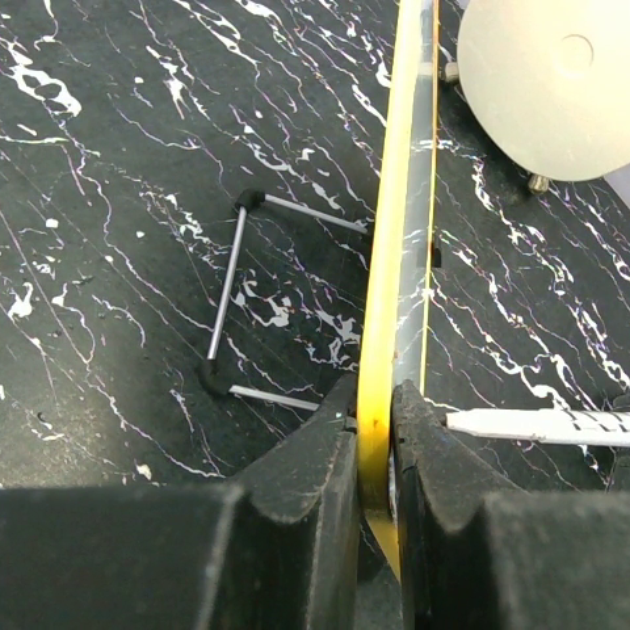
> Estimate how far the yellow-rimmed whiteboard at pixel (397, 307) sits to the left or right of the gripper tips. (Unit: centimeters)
right by 0.5
